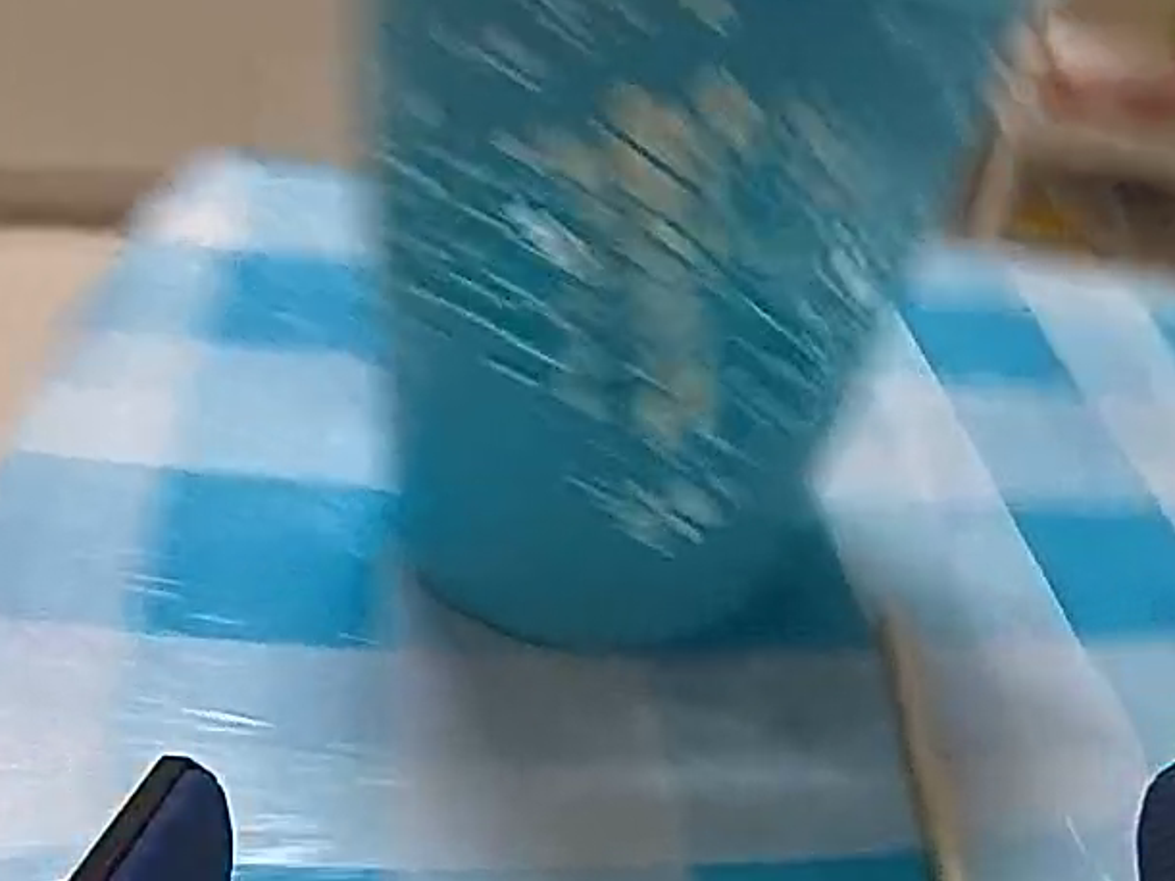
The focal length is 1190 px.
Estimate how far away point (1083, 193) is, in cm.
110.3
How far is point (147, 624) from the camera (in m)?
0.237
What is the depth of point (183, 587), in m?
0.249
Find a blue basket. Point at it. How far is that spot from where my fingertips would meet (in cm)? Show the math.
Where the fingertips would meet: at (676, 751), depth: about 13.1 cm
Blue basket: at (670, 160), depth: about 18.2 cm
Forward = object depth - fingertip depth = 18.2 - 13.1 = 5.1 cm
Right of the fingertips: about -0.1 cm
Down from the fingertips: about -7.9 cm
Distance = sqrt(forward^2 + right^2 + down^2) = sqrt(5.1^2 + (-0.1)^2 + (-7.9)^2) = 9.4 cm
